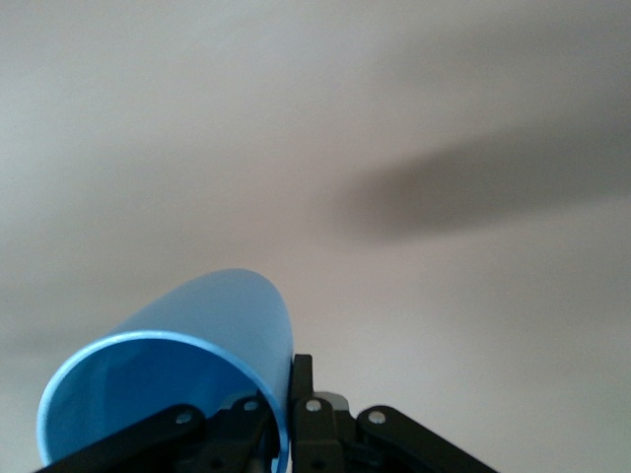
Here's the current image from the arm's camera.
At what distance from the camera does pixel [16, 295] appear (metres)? Estimated at 0.497m.
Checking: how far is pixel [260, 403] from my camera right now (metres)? The depth is 0.118m.
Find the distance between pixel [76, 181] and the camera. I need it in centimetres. Approximately 39.0cm.
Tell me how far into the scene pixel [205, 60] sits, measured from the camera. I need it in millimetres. 316mm.
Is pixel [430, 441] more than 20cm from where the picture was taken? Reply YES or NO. NO
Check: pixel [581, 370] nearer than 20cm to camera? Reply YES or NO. NO
